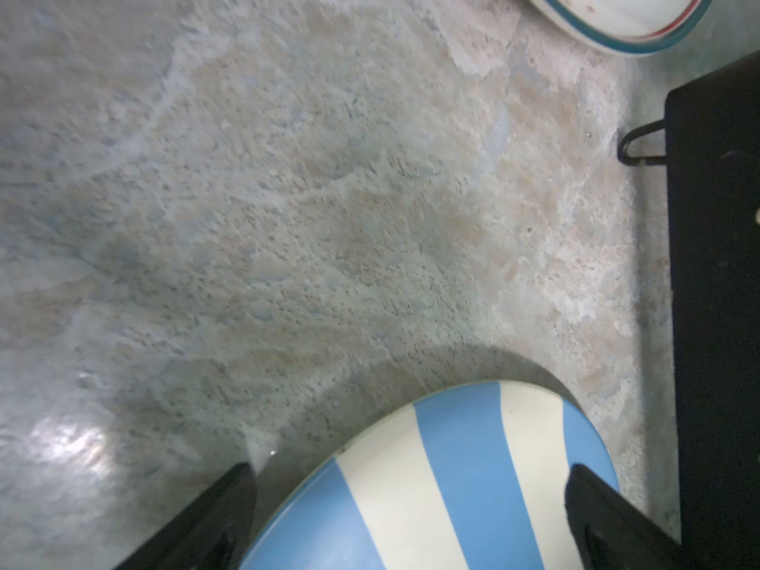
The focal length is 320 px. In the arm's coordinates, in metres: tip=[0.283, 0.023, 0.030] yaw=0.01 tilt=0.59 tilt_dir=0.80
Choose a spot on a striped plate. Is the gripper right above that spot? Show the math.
Striped plate: at (440, 492)
Where the gripper would land: (386, 451)
Offset right in the picture ~ 0.022 m
Offset up in the picture ~ -0.019 m
Picture right, in the arm's axes = (cos(yaw), sin(yaw)) = (cos(0.01), sin(0.01)) = (1.000, 0.010)
Picture up, in the arm's axes = (-sin(yaw), cos(yaw)) = (-0.010, 1.000)
Move = offset right * picture right + offset up * picture up = 0.022 * (1.000, 0.010) + (-0.019) * (-0.010, 1.000) = (0.022, -0.019) m
Target = tip + move = (0.283, 0.023) + (0.022, -0.019) = (0.305, 0.004) m
Distance to move = sqrt(0.022**2 + (-0.019)**2) = 0.029 m
Lined up (within 0.02 m)? 0.029 >= 0.02, so no
